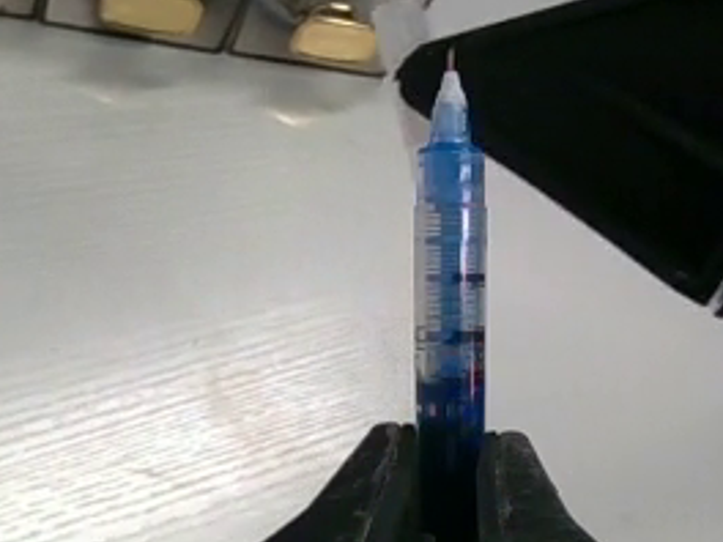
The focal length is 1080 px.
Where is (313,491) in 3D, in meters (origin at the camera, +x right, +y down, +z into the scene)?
(-0.017, 0.084, 0.407)

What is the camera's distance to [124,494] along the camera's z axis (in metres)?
0.382

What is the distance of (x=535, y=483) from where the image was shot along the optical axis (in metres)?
0.116

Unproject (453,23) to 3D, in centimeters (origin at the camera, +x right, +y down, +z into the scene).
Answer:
(4.9, -13.0, 56.9)

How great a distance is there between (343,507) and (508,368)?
1.198ft

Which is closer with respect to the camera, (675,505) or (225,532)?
(225,532)

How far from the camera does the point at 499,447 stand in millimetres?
130

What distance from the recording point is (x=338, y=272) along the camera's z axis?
46.2 centimetres

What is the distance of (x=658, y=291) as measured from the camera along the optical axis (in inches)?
20.71

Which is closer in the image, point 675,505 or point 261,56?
point 675,505

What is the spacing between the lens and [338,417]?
0.426m

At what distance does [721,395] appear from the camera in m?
0.506

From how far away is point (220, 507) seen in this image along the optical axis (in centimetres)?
39.1

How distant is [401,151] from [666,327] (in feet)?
0.509

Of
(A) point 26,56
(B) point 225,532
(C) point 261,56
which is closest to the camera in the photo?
(B) point 225,532

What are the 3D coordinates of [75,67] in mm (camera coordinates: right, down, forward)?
(-117, -84, 468)

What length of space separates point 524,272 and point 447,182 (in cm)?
36.1

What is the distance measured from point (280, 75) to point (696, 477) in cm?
26.7

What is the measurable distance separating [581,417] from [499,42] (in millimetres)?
284

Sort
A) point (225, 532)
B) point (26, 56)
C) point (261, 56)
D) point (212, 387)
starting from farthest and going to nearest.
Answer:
point (261, 56) → point (26, 56) → point (212, 387) → point (225, 532)

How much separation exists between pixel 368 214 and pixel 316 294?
0.052m

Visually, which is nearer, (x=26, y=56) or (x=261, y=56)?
(x=26, y=56)

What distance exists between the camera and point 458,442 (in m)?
0.140
